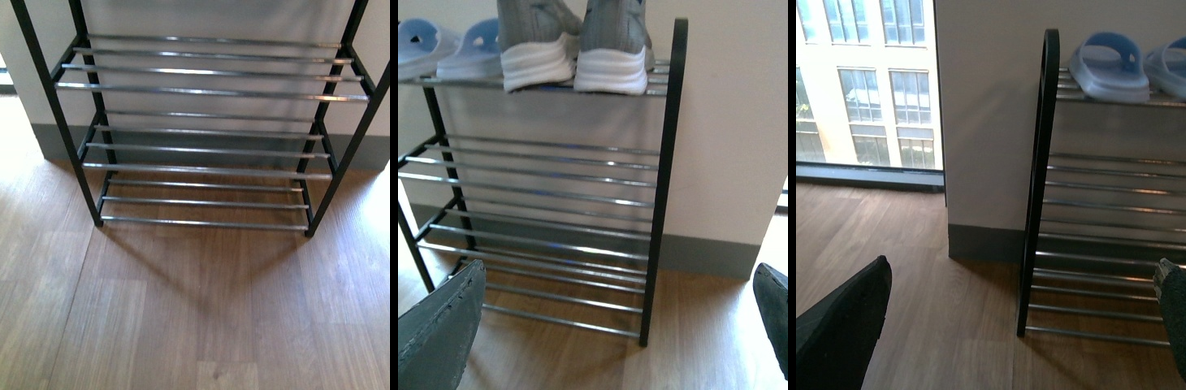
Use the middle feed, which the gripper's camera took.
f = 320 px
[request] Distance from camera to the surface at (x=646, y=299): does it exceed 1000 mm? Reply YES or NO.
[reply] NO
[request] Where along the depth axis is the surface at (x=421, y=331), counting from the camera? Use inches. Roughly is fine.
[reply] 3 in
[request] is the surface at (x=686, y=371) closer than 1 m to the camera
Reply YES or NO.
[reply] YES
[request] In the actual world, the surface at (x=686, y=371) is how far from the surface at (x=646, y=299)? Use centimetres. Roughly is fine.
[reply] 16 cm
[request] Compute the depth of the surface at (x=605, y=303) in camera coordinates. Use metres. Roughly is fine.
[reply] 0.74 m
